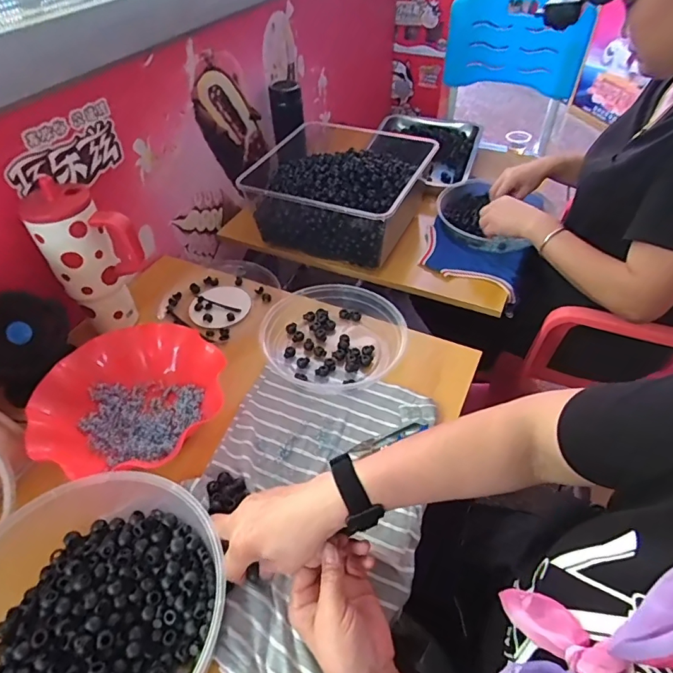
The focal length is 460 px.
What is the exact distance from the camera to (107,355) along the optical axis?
24.71 inches

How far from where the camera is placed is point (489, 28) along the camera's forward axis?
1.324m

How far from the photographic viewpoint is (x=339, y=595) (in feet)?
1.314

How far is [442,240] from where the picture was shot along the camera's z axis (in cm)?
91.7

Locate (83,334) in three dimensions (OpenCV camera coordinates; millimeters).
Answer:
(-387, -3, 708)

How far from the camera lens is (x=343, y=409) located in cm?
60.9

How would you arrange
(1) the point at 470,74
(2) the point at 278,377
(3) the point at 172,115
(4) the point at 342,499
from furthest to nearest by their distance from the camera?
(1) the point at 470,74 → (3) the point at 172,115 → (2) the point at 278,377 → (4) the point at 342,499

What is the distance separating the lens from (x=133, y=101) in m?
0.715

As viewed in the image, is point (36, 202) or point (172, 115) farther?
point (172, 115)

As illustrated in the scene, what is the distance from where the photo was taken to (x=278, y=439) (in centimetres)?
57.9

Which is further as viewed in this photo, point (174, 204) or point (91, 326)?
point (174, 204)

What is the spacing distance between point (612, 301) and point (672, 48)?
1.481ft

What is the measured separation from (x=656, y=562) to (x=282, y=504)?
0.281m

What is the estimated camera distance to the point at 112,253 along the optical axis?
66.2 centimetres

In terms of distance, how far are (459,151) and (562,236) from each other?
51.3 centimetres

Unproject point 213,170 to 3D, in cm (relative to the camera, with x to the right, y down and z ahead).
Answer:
(-24.8, -33.5, 93.7)

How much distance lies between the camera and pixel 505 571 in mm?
543

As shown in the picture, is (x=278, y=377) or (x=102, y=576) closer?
(x=102, y=576)

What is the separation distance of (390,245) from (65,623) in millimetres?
910

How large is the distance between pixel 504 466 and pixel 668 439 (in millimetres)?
151

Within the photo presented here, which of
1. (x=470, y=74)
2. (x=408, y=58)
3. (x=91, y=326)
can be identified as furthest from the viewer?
(x=408, y=58)

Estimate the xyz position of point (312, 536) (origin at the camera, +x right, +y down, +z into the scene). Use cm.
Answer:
(-2.1, 17.4, 40.4)

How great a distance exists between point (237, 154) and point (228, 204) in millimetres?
104
